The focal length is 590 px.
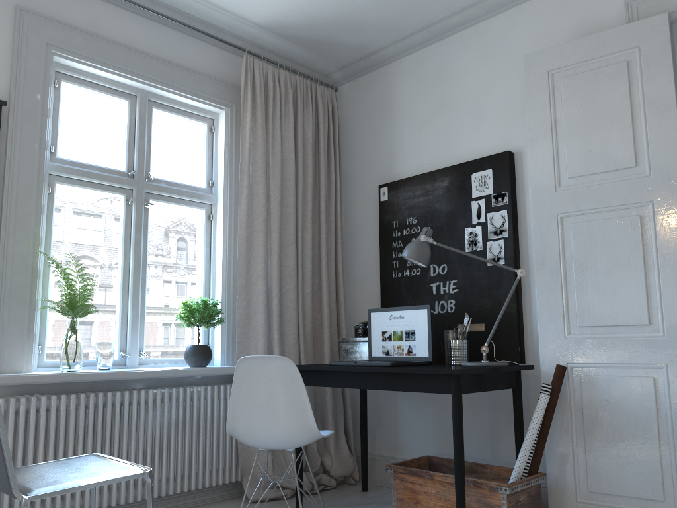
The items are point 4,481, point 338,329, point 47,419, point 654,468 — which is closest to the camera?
point 4,481

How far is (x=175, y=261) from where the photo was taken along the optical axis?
349 centimetres

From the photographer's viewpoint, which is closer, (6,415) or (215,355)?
(6,415)

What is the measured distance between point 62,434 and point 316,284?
5.67 ft

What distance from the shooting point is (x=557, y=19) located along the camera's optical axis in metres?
3.12

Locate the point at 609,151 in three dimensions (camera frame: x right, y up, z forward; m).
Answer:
(1.27, 0.53, 2.74)

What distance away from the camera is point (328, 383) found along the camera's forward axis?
3.07 m

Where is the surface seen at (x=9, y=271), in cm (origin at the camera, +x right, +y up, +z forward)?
(-153, -3, 272)

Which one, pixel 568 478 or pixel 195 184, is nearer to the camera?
pixel 568 478

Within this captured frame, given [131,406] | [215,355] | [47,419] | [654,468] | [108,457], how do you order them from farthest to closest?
[215,355], [131,406], [47,419], [654,468], [108,457]

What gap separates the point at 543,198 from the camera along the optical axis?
2.91 meters

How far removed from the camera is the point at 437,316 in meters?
3.42

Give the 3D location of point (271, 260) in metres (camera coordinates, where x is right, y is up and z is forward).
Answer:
(-0.40, 0.02, 3.52)

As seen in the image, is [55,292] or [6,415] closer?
[6,415]

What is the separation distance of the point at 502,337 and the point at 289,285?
1.30 meters

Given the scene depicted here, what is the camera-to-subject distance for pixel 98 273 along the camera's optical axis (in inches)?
124

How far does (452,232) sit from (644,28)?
137cm

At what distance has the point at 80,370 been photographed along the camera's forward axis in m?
2.83

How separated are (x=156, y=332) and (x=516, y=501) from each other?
6.85ft

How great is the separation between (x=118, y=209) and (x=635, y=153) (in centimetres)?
266

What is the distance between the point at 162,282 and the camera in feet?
11.2

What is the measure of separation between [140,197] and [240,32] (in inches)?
49.0

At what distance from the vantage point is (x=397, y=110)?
152 inches
